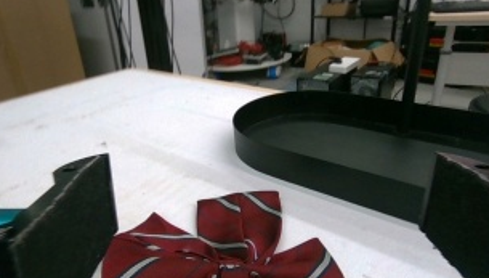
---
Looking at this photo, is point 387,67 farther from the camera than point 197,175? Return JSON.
{"value": true}
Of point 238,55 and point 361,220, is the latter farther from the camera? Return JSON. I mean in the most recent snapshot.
{"value": false}
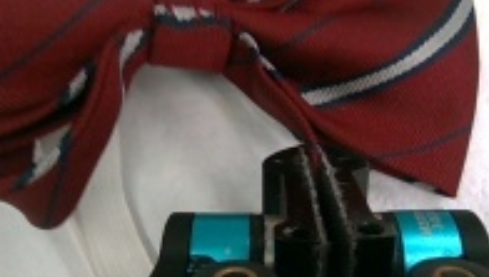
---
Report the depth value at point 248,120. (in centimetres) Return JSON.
{"value_cm": 12.3}
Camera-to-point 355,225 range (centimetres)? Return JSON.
{"value_cm": 7.9}
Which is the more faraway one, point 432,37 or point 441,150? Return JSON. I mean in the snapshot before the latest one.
{"value": "point 432,37"}
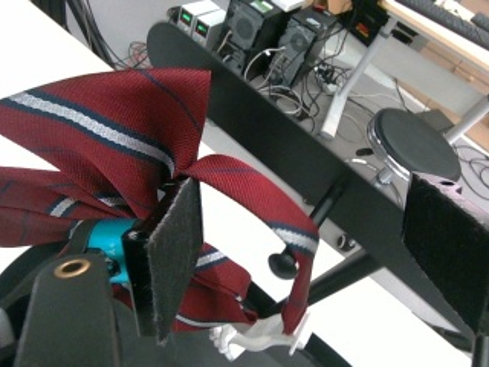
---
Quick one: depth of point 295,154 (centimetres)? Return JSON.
{"value_cm": 11.8}
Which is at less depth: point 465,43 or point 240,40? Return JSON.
{"value": "point 465,43"}
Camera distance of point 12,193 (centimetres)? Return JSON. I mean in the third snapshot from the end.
{"value_cm": 29.9}
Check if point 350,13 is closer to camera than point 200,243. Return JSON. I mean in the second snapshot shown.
{"value": false}
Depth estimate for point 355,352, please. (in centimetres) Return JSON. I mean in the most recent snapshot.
{"value_cm": 28.6}
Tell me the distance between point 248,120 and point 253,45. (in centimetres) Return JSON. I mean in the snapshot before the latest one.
{"value_cm": 2.1}
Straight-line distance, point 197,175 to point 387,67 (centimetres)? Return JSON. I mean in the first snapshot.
{"value_cm": 176.4}
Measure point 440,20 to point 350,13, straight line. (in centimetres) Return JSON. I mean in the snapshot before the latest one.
{"value_cm": 2.0}
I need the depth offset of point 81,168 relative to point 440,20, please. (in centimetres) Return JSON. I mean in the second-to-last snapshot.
{"value_cm": -2.2}
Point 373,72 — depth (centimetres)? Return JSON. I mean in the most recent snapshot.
{"value_cm": 214.8}
